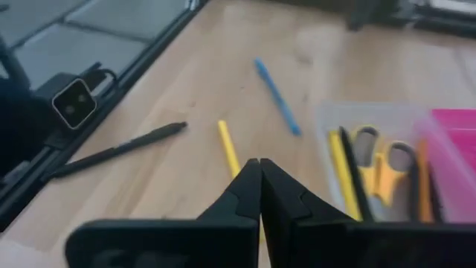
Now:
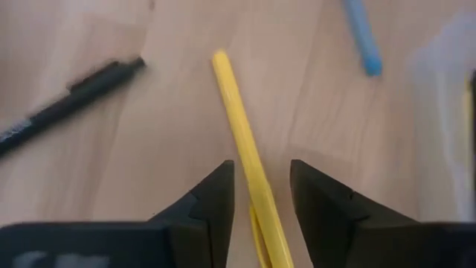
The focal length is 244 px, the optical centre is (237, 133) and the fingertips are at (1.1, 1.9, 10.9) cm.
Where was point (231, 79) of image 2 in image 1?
[226, 130]
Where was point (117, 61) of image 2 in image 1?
[175, 122]
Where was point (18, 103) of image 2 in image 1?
[125, 137]
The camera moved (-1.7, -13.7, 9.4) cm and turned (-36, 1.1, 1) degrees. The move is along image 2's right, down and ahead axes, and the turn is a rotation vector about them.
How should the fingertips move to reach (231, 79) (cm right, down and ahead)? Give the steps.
Same point in image 1: (226, 130)
Lens distortion: small
Corrected for the turn = (226, 130) rotated by (36, -1.1, -1) degrees = (216, -49)
Shift in y = -49 - 79 = -128 px
Pixels from centre = -49 - 133 = -182 px
Depth = (focal length · move down - pixels from centre · move ahead) / shift = (244 · (-13.7) - (-182) · 9.4) / (-128) = (-3342.8 - (-1710.8)) / (-128) = -1632 / (-128) = 12.8 cm
Right of the camera = (x - centre x) · depth / focal length = (231 - 237) · 12.8 / 244 = -0.3 cm
Down from the camera = (y - centre y) · depth / focal length = (79 - 133) · 12.8 / 244 = -2.8 cm
Offset = (right, down, depth) - fingertips = (-0.3, -2.8, 12.8) - (1.1, 1.9, 10.9) = (-1.4, -4.7, 1.9) cm
Between the fingers? no
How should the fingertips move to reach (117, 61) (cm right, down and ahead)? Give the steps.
Same point in image 1: (175, 122)
Lens distortion: small
Corrected for the turn = (175, 122) rotated by (36, -1.1, -1) degrees = (150, -61)
Shift in y = -61 - 61 = -122 px
Pixels from centre = -61 - 133 = -194 px
Depth = (focal length · move down - pixels from centre · move ahead) / shift = (244 · (-13.7) - (-194) · 9.4) / (-122) = (-3342.8 - (-1823.6)) / (-122) = -1519.2 / (-122) = 12.5 cm
Right of the camera = (x - centre x) · depth / focal length = (117 - 237) · 12.5 / 244 = -6.1 cm
Down from the camera = (y - centre y) · depth / focal length = (61 - 133) · 12.5 / 244 = -3.7 cm
Offset = (right, down, depth) - fingertips = (-6.1, -3.7, 12.5) - (1.1, 1.9, 10.9) = (-7.2, -5.6, 1.6) cm
Between the fingers? no
